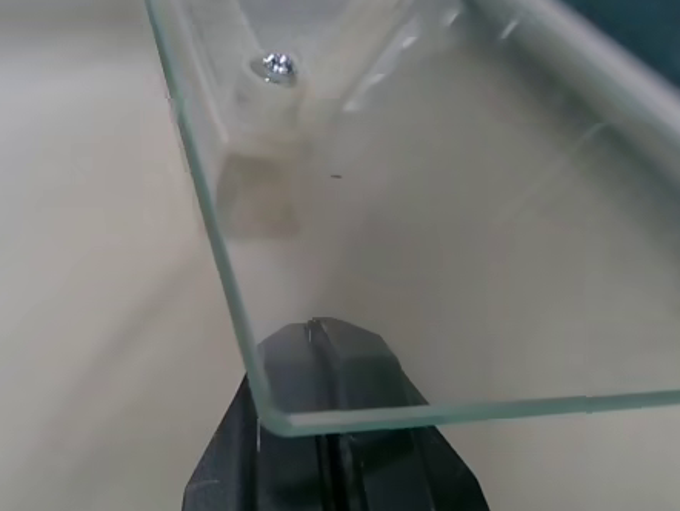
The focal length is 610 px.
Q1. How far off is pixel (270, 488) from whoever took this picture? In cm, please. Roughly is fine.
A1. about 6 centimeters

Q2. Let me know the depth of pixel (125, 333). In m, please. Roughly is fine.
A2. about 0.15 meters

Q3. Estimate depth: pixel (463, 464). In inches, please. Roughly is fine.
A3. about 3 inches

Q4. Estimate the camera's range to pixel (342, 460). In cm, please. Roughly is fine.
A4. about 6 centimeters

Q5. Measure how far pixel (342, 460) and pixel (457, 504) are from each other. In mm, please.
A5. about 13 millimeters

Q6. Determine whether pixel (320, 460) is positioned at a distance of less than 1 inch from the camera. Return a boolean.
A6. false

